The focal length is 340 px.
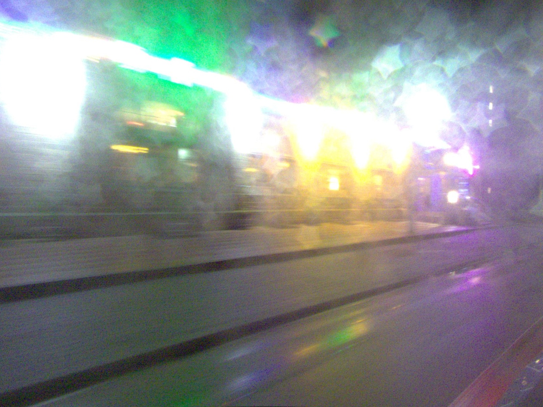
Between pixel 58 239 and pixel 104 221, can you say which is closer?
pixel 58 239

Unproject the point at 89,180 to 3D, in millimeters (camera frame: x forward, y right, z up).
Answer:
(8482, -4619, 565)

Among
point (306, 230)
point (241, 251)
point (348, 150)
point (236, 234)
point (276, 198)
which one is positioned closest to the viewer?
point (241, 251)

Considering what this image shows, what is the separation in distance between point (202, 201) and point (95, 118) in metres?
3.78

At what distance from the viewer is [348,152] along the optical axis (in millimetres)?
16639

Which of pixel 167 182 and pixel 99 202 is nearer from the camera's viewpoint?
pixel 99 202

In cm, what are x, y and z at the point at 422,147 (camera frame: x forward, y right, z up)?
(2045, 914, 328)

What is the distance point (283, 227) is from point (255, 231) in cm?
175

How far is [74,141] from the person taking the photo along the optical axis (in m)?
8.24

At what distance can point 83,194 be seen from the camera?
844cm

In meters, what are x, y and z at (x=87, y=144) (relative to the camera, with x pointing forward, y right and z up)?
(8.41, -4.64, 1.42)

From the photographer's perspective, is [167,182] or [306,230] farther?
[306,230]

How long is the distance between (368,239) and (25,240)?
362 inches

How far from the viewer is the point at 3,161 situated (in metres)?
7.65

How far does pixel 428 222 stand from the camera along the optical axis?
679 inches

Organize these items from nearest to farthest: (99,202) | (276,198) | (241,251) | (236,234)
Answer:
(241,251) → (99,202) → (236,234) → (276,198)

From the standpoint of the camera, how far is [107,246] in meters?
7.53

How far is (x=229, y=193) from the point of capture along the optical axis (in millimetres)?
11306

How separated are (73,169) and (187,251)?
3.71 m

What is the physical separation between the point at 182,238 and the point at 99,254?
270 cm

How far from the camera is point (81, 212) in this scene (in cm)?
837

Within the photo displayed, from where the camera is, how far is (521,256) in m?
9.98

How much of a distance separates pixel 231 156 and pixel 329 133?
588cm
